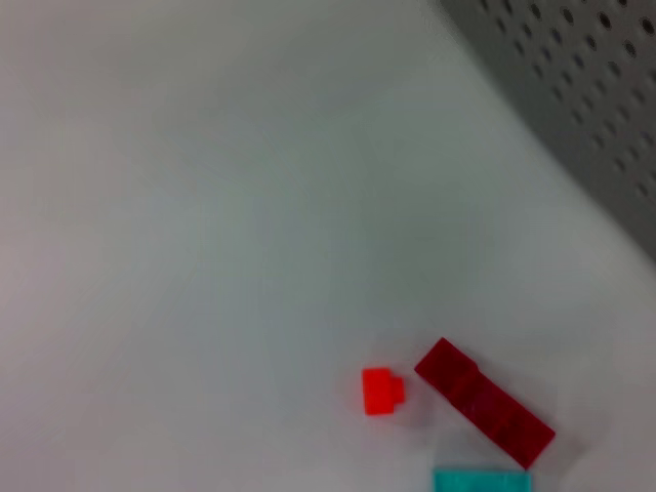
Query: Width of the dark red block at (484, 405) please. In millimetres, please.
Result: 16 mm
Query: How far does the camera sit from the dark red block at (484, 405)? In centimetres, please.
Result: 22.2 cm
